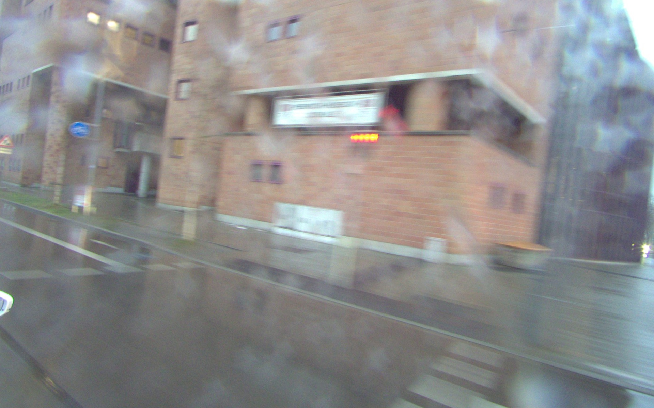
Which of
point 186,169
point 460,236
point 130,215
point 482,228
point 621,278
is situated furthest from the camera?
point 186,169

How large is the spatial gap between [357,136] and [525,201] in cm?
1210

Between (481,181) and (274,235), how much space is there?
29.0 feet

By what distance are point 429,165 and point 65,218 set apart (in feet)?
45.6

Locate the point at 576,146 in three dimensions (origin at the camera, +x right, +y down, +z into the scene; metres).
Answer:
(3.48, -0.91, 4.71)

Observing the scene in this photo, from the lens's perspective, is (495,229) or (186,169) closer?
(495,229)

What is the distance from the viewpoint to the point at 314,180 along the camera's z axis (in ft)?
48.2

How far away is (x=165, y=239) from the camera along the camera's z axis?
34.6ft

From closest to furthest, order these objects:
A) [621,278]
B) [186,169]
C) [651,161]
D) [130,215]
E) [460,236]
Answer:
[460,236] < [621,278] < [130,215] < [186,169] < [651,161]

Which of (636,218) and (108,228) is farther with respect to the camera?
(636,218)

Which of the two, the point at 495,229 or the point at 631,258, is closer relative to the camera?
the point at 495,229

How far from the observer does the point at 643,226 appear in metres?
21.3

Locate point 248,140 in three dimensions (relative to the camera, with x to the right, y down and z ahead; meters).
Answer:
(-3.98, -3.47, 16.79)

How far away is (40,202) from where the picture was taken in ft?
57.6

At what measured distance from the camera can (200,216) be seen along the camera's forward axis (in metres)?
18.4

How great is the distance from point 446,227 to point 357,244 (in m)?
3.45

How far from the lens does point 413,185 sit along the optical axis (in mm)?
12408

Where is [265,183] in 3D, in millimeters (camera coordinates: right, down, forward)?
(-3029, -1362, 16126)

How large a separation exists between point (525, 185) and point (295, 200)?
1041 centimetres

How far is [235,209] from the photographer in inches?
672

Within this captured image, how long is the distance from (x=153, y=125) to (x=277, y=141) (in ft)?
59.2

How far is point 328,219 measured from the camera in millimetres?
13704

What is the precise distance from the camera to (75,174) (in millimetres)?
28483
